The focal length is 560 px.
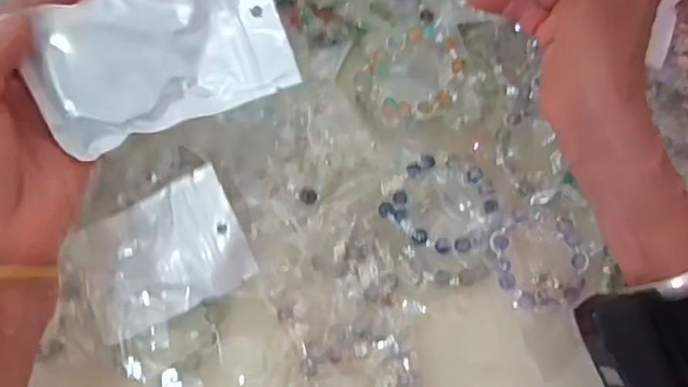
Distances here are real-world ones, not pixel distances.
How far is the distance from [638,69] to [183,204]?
0.813ft

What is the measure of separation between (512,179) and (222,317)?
0.636 feet

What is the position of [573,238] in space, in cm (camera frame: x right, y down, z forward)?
(13.9, 2.7, 34.0)

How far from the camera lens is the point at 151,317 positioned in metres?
0.31

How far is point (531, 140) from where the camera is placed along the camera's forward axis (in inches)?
13.93

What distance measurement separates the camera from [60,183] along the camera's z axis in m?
0.27

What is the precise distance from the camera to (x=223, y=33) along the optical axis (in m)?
0.28

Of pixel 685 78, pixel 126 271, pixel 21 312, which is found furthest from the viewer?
pixel 685 78

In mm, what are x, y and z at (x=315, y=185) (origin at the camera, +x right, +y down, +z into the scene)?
(-17, -5, 330)

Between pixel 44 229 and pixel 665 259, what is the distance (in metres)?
0.30

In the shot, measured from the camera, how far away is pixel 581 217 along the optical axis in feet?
1.11

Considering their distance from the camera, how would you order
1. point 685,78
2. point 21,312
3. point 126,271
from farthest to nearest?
point 685,78 → point 126,271 → point 21,312

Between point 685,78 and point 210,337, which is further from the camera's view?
point 685,78

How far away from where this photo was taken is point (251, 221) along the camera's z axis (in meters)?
0.33

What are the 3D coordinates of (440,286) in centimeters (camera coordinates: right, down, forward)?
(5.7, 5.4, 33.5)

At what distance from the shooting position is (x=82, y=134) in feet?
0.92

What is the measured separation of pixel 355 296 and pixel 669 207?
0.547ft

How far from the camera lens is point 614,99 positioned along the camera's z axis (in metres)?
0.27

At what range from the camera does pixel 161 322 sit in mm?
310

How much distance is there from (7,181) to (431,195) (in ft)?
0.73

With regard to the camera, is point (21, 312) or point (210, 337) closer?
point (21, 312)

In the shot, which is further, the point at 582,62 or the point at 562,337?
the point at 562,337

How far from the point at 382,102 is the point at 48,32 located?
18.7 centimetres
